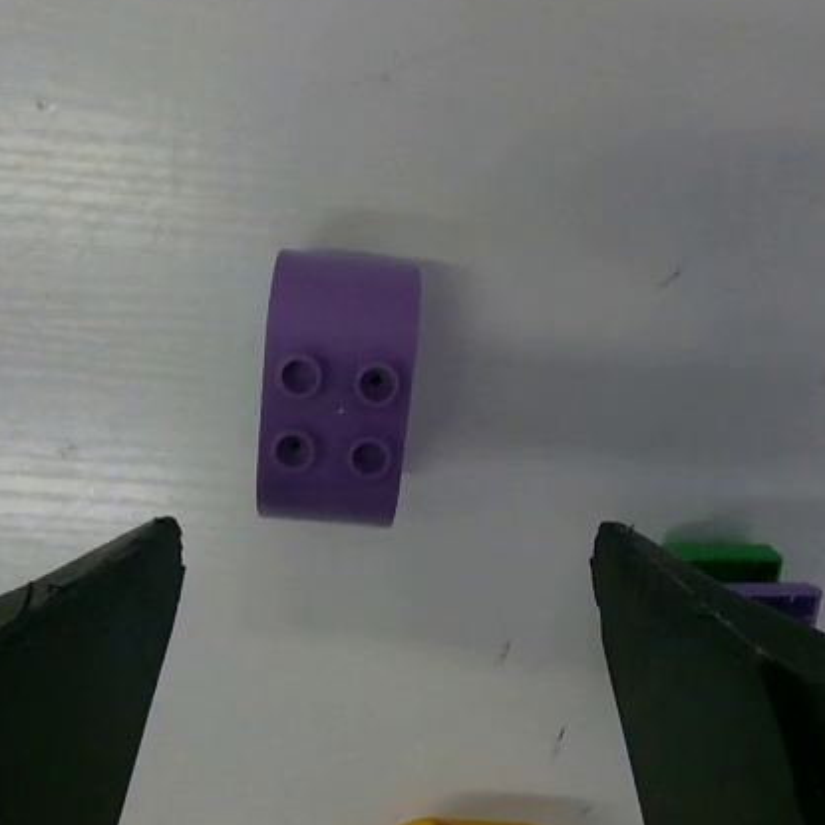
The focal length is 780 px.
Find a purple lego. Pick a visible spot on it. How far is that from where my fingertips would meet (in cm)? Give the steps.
Where the fingertips would meet: at (383, 540), depth ~ 14.9 cm
Purple lego: at (340, 352), depth ~ 16.3 cm
Ahead = object depth - fingertip depth = 16.3 - 14.9 = 1.4 cm
Right of the fingertips ~ -0.9 cm
Down from the fingertips ~ -3.7 cm
Straight-line distance = sqrt(ahead**2 + right**2 + down**2) = sqrt(1.4**2 + (-0.9)**2 + (-3.7)**2) = 4.1 cm
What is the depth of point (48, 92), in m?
0.178
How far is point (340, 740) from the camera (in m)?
0.235
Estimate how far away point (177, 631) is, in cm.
22.1
